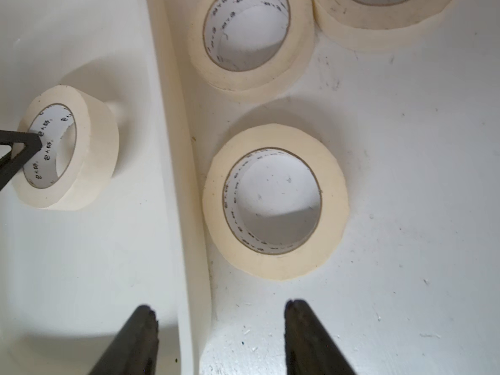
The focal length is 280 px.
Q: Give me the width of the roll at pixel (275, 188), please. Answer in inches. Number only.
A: 4.5
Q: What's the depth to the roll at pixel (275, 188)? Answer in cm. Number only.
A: 26.3
